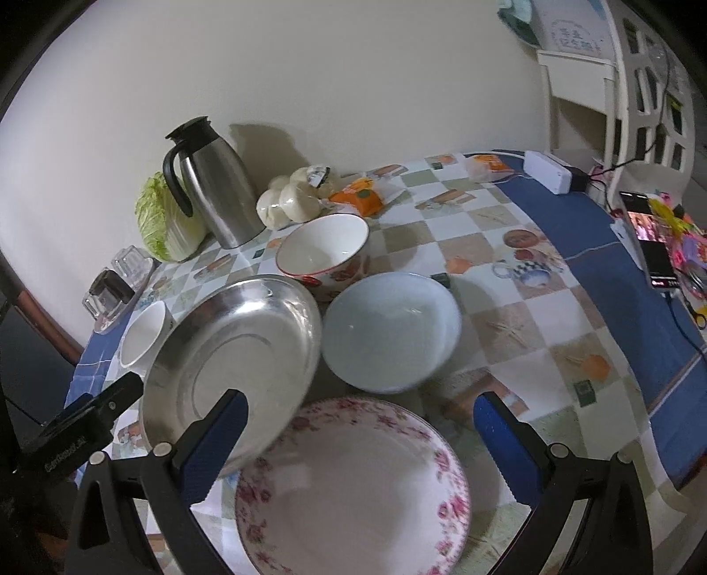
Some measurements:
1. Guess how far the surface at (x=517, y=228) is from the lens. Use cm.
31.5 cm
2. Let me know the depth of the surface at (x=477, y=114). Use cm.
43.8 cm
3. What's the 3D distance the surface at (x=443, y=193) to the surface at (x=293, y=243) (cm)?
27.2 cm
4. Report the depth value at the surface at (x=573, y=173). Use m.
0.319 m
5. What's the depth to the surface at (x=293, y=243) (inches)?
12.9 in
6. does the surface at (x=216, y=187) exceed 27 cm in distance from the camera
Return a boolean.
true
